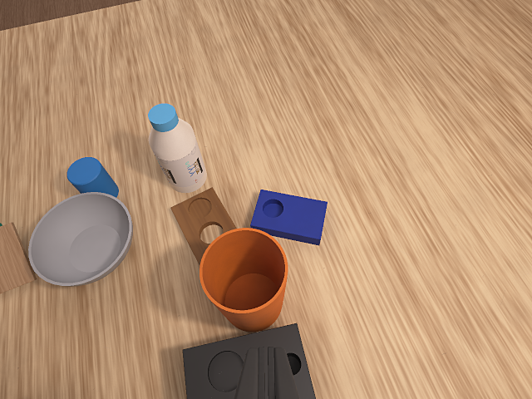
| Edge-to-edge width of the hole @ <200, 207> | 0.030 metres |
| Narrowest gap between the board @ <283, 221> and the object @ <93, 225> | 0.137 metres |
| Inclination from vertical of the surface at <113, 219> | 48° |
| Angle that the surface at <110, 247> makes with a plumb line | 89° |
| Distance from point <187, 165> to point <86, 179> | 0.122 metres |
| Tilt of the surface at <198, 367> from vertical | 90° |
